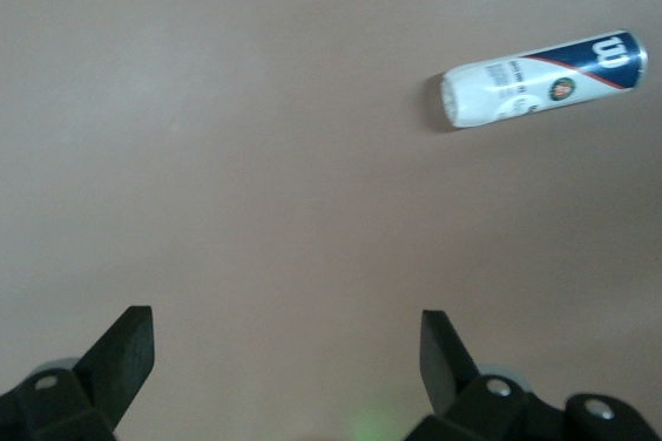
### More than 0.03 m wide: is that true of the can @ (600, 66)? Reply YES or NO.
YES.

